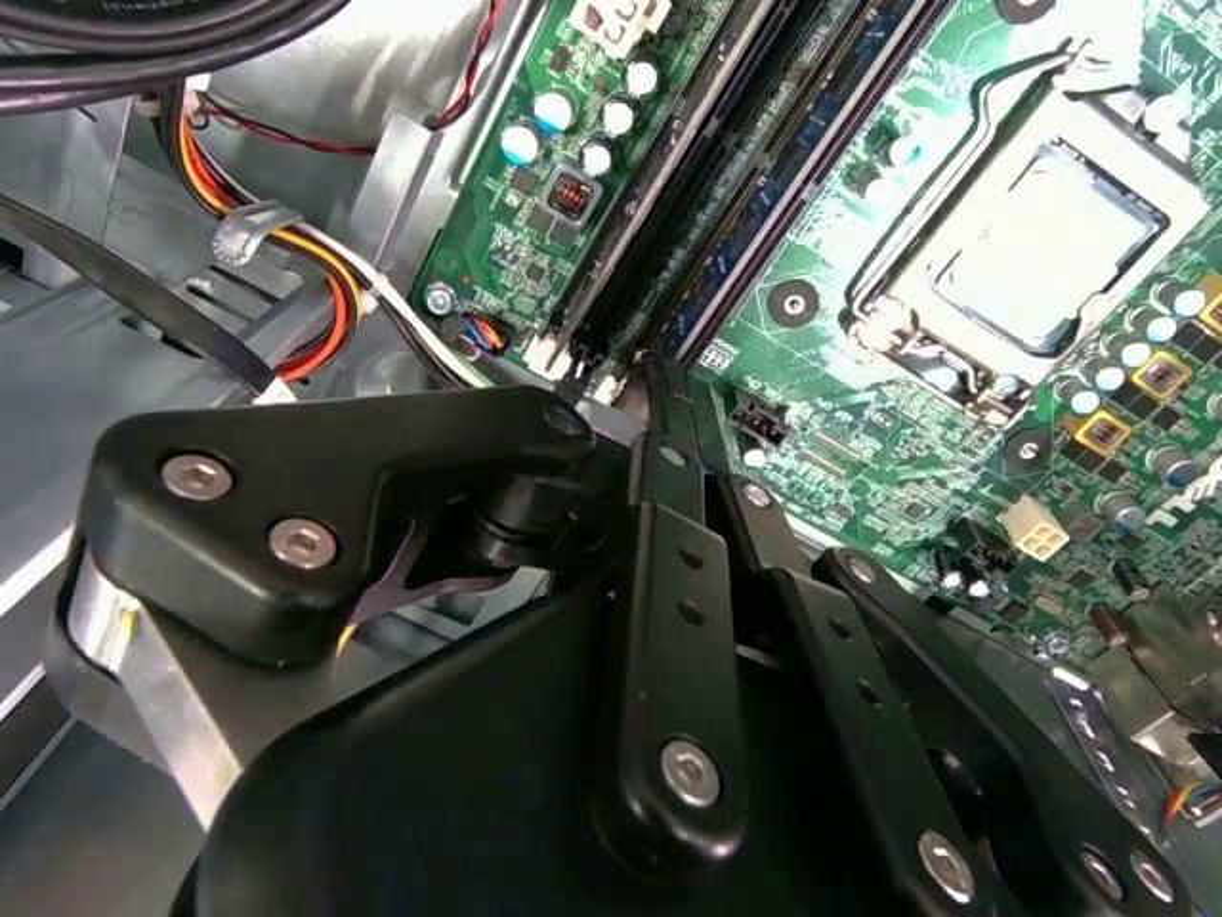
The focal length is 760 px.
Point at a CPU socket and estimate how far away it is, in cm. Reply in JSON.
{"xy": [1058, 205], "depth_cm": 16.1}
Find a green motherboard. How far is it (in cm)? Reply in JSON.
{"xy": [884, 463], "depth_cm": 20.2}
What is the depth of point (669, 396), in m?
0.155
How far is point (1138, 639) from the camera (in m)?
0.214
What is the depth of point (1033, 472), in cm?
19.9
